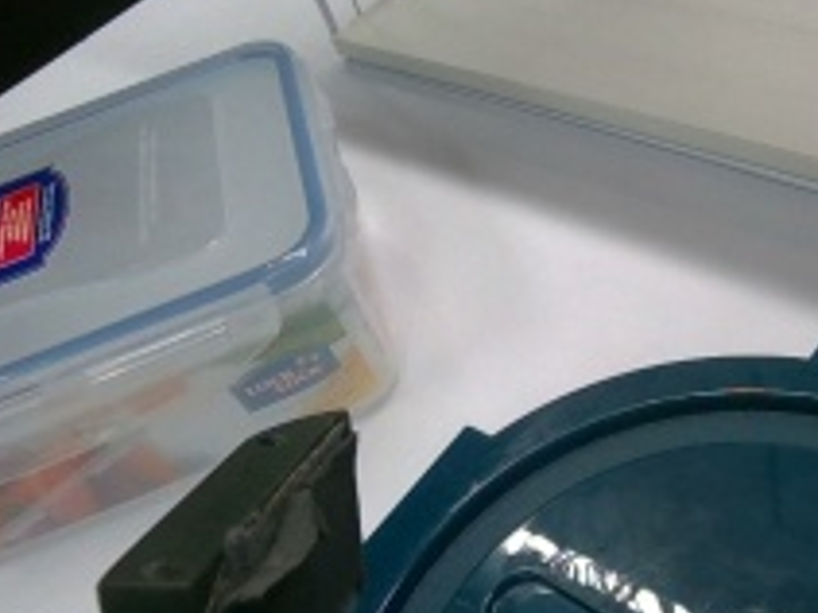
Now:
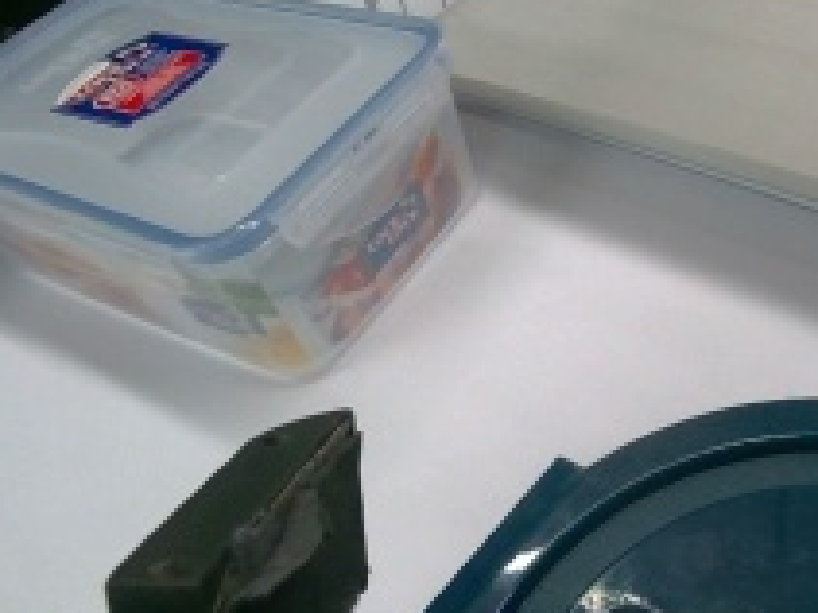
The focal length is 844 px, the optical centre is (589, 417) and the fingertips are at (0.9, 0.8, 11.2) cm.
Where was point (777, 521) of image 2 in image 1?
[679, 481]
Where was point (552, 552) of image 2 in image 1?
[455, 521]
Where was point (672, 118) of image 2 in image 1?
[612, 87]
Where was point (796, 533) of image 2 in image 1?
[697, 491]
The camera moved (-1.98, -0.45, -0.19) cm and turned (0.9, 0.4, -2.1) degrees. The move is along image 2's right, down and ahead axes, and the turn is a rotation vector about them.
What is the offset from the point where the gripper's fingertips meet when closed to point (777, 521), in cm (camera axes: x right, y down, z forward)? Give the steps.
Same point in image 1: (679, 481)
Lens distortion: small
With the camera's turn undone = (679, 481) rotated by (-0.9, -0.4, 2.1) degrees = (671, 497)
Parallax in x = 671 - 777 = -106 px
Pixels from centre = 671 - 589 = 82 px
Depth = (focal length * move right - pixels from centre * move ahead) / parallax = (844 * (-1.98) - 82 * (-0.19)) / (-106) = (-1671.12 - (-15.58)) / (-106) = -1655.54 / (-106) = 15.6 cm
Right of the camera = (x - centre x) * depth / focal length = (777 - 589) * 15.6 / 844 = 3.5 cm
Down from the camera = (y - centre y) * depth / focal length = (521 - 417) * 15.6 / 844 = 1.9 cm
From the fingertips = (right, down, depth) - fingertips = (3.5, 1.9, 15.6) - (0.9, 0.8, 11.2) = (2.6, 1.1, 4.4) cm
Would the fingertips close on that exact spot? no
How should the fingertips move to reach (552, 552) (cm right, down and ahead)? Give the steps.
Same point in image 1: (455, 521)
Lens distortion: small
With the camera's turn undone = (455, 521) rotated by (-0.9, -0.4, 2.1) degrees = (445, 530)
Parallax in x = 445 - 552 = -107 px
Pixels from centre = 445 - 589 = -144 px
Depth = (focal length * move right - pixels from centre * move ahead) / parallax = (844 * (-1.98) - (-144) * (-0.19)) / (-107) = (-1671.12 - 27.36) / (-107) = -1698.48 / (-107) = 15.9 cm
Right of the camera = (x - centre x) * depth / focal length = (552 - 589) * 15.9 / 844 = -0.7 cm
Down from the camera = (y - centre y) * depth / focal length = (552 - 417) * 15.9 / 844 = 2.5 cm
From the fingertips = (right, down, depth) - fingertips = (-0.7, 2.5, 15.9) - (0.9, 0.8, 11.2) = (-1.6, 1.7, 4.7) cm
Would the fingertips close on that exact spot? no
